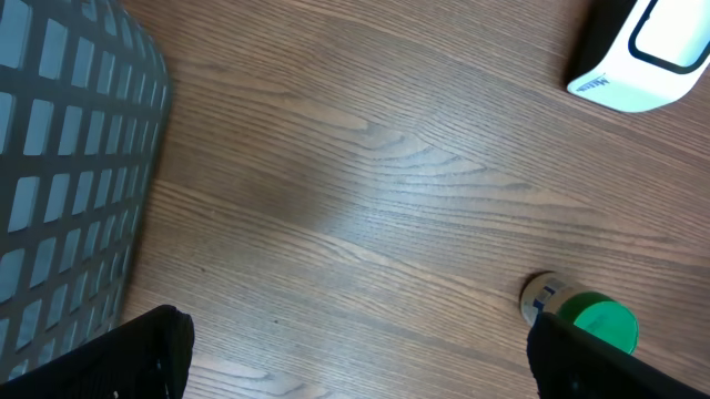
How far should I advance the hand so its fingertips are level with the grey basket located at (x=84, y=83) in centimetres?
Roughly 12.4 centimeters.
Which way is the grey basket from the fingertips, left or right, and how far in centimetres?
From here, 14.3 centimeters left.
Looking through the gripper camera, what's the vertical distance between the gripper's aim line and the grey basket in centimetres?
Offset is 4.5 centimeters up.
